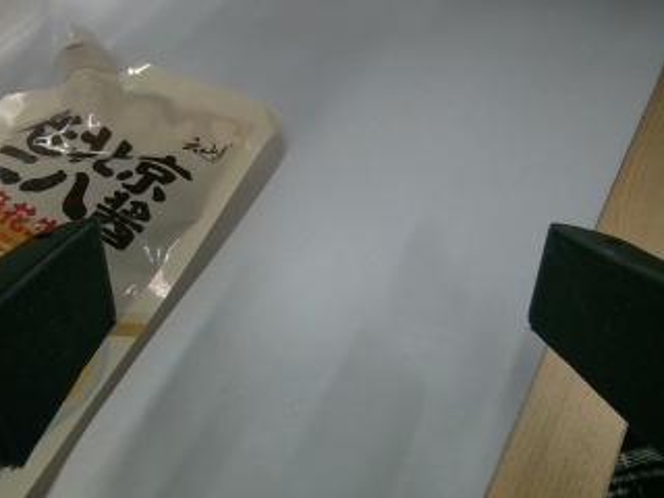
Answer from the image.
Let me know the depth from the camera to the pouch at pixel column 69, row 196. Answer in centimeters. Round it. ~13 centimeters
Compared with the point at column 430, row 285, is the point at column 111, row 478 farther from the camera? no
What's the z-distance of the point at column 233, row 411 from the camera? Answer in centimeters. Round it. ~12 centimeters
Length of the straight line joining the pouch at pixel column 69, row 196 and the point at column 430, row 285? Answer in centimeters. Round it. ~11 centimeters
